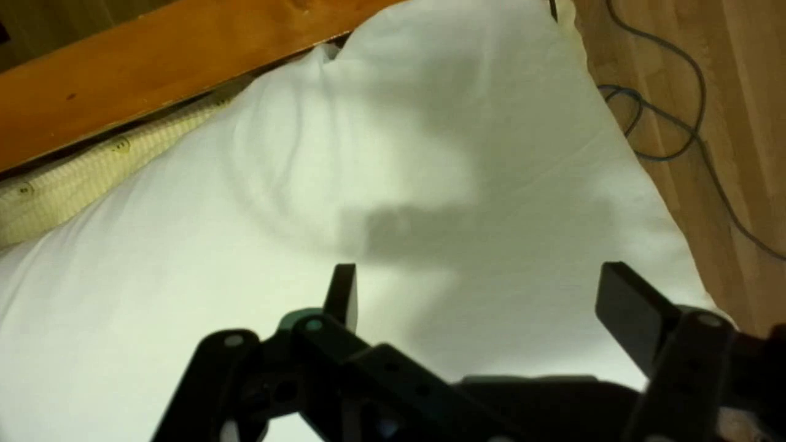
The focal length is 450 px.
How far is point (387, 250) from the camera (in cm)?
28.9
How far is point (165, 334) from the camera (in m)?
0.31
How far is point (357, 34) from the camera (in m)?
0.29
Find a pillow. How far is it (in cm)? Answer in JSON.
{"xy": [419, 157], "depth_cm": 26.9}
